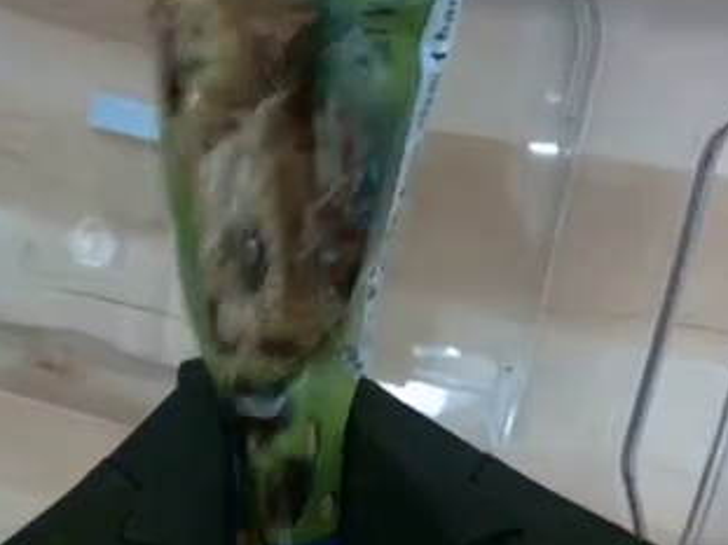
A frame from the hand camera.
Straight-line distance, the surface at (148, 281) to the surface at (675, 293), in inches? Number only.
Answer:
5.2
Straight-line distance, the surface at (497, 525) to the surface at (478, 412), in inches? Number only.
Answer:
5.6
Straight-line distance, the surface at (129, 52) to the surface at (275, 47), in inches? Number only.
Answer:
4.9
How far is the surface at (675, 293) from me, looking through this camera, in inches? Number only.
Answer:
7.8
